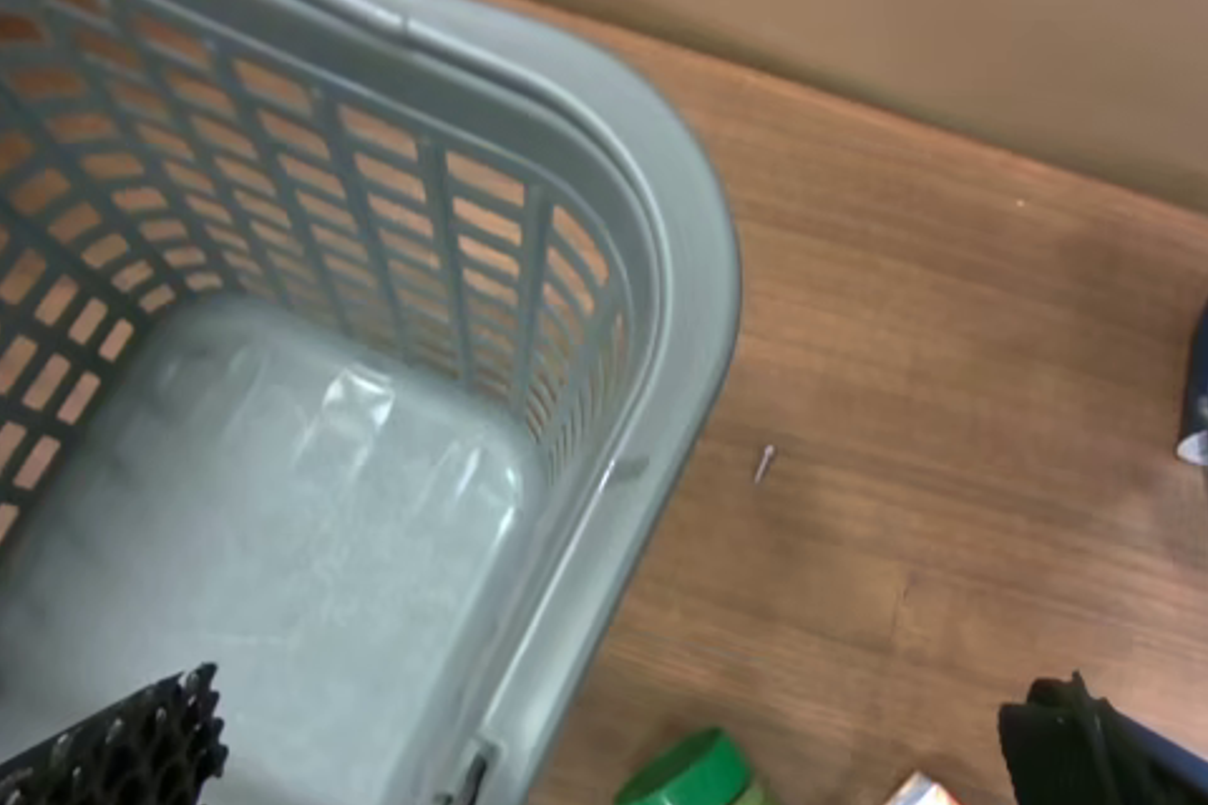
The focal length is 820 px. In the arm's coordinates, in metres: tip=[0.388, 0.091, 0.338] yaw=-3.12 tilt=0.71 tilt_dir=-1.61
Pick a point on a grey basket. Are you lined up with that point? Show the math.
Grey basket: at (114, 154)
Spot straight below the gripper: (586, 691)
Error right in the image ≈ -0.191 m
Error up in the image ≈ 0.199 m
Image right, in the arm's axes = (cos(yaw), sin(yaw)) = (cos(-3.12), sin(-3.12)) = (-1.000, -0.022)
Image up, in the arm's axes = (-sin(yaw), cos(yaw)) = (0.022, -1.000)
Move = error right * image right + error up * image up = -0.191 * (-1.000, -0.022) + 0.199 * (0.022, -1.000) = (0.195, -0.195) m
Goal = tip + move = (0.388, 0.091) + (0.195, -0.195) = (0.583, -0.104) m
Distance to move = sqrt(0.195^2 + (-0.195)^2) = 0.276 m
Lined up (within 0.02 m)? 0.276 >= 0.02, so no
